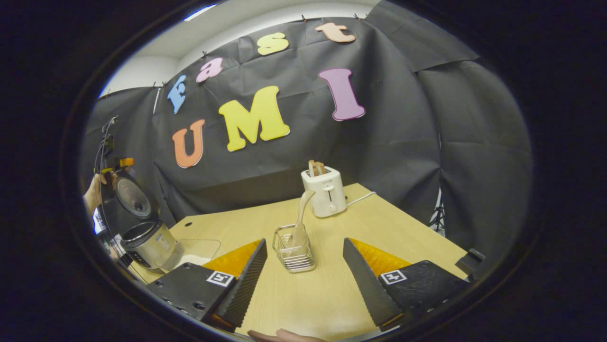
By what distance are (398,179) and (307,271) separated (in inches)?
25.64

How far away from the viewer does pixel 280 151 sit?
2.353 feet

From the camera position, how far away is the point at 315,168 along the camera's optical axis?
609mm

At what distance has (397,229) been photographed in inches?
14.56

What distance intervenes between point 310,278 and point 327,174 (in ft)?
1.266

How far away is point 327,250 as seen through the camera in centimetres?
36.6

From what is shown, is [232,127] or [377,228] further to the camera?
[232,127]

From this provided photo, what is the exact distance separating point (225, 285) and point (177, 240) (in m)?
0.775

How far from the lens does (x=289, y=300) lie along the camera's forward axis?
223 mm

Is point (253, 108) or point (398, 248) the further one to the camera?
point (253, 108)

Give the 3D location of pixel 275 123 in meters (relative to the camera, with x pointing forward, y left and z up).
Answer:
(0.681, 0.123, 0.329)

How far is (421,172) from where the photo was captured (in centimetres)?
62.1

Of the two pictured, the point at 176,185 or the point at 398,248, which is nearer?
the point at 398,248

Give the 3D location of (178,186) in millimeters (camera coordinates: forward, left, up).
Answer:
(792, 811, -10)

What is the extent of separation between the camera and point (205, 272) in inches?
2.62

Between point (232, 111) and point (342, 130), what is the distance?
56.8cm

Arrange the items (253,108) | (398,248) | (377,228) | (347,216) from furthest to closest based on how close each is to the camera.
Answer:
(253,108) → (347,216) → (377,228) → (398,248)

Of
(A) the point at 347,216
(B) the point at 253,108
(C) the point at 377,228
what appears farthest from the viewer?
(B) the point at 253,108

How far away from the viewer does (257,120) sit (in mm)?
681

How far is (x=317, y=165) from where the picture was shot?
611 mm

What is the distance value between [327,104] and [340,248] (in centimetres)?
65.9

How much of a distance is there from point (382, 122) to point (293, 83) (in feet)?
1.563

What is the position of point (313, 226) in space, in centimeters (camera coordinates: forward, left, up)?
(50.6, -4.1, -15.6)
